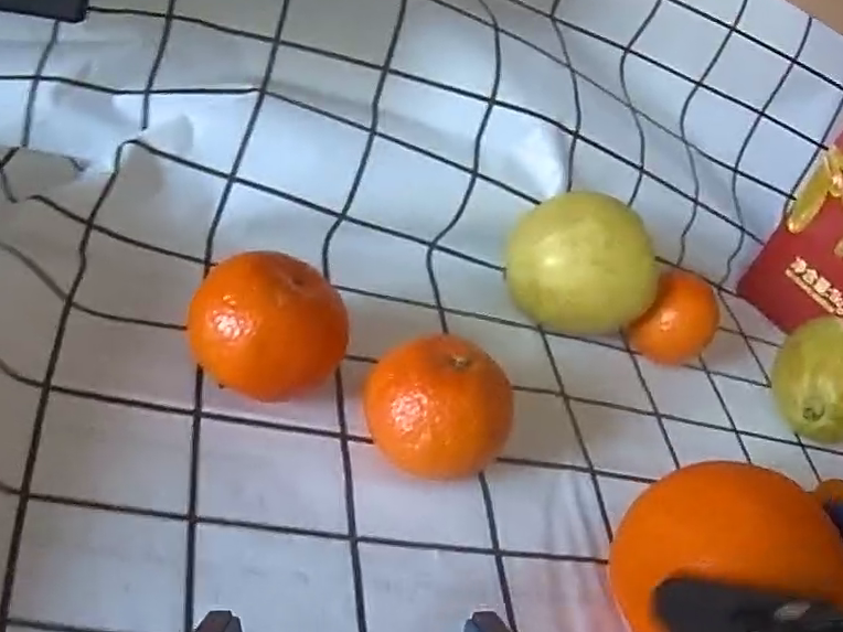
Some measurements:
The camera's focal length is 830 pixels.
Q: To slip past the orange seen at (264, 322) without contact, should the gripper travel along the left or right part of the frame?
A: right
Q: From the viewpoint of someone looking back toward the camera, is the tangerine seen at (680, 322) left of the orange seen at (264, 322)?
A: yes
Q: If a crop mistakenly cut the tangerine seen at (680, 322) out of the photo, which half was removed, right or left?
A: right
